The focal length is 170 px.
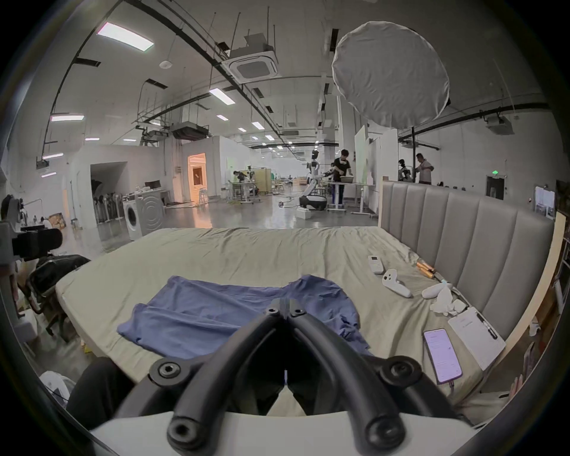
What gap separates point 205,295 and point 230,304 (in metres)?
0.101

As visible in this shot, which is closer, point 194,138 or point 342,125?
point 342,125

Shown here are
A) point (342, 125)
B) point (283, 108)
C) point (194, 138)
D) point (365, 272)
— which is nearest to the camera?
point (365, 272)

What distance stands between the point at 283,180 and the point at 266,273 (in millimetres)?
7043

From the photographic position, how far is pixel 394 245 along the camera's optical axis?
80.1 centimetres

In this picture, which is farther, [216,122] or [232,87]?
[216,122]

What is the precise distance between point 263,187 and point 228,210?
9.396ft

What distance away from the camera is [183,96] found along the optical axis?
4897 millimetres

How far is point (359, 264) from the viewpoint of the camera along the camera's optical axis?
0.666 metres

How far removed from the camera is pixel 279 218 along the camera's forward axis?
367.2 centimetres

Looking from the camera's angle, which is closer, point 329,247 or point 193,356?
point 193,356

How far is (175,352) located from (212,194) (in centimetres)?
768.9

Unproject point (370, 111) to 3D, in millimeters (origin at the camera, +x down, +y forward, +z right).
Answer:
(-893, 975, 651)

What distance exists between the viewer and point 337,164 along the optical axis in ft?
13.766

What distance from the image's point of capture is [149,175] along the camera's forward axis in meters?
5.825

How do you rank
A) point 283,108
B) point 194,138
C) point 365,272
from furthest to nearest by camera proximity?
point 283,108 → point 194,138 → point 365,272

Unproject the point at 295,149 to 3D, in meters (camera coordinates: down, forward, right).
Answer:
(-3.660, 7.256, 0.475)

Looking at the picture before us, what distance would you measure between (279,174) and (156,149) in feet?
20.584

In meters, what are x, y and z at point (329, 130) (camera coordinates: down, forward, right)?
(-4.533, 6.790, 2.026)

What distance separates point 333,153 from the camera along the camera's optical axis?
7.019 metres

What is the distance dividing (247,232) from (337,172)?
375.5 cm

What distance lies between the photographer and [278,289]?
1.723 ft

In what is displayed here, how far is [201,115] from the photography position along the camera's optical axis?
6054 millimetres
